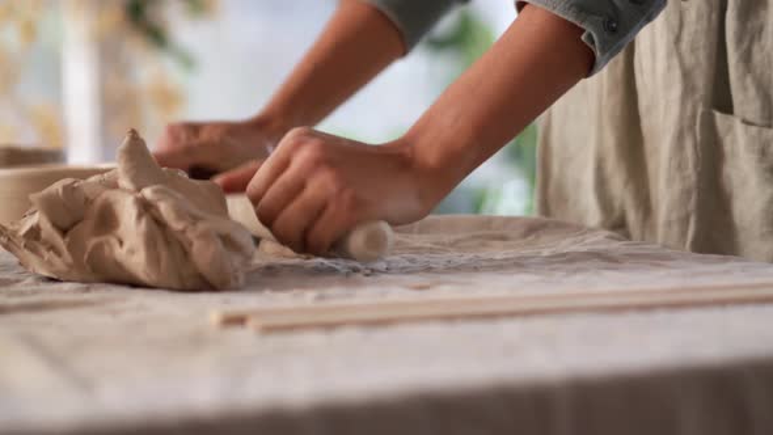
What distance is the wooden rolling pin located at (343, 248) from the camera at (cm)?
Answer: In this image, the depth of the wooden rolling pin located at (343, 248) is roughly 141.3 centimetres.
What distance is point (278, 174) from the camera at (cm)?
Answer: In this image, the depth of point (278, 174) is roughly 145.7 centimetres.
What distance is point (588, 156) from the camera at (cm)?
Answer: In this image, the depth of point (588, 156) is roughly 208.6 centimetres.
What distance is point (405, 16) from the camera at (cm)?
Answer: In this image, the depth of point (405, 16) is roughly 194.7 centimetres.
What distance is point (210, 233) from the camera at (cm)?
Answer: In this image, the depth of point (210, 233) is roughly 125.9 centimetres.
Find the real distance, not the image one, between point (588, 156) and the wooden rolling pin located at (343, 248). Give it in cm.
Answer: The actual distance between point (588, 156) and the wooden rolling pin located at (343, 248) is close to 77.1 centimetres.
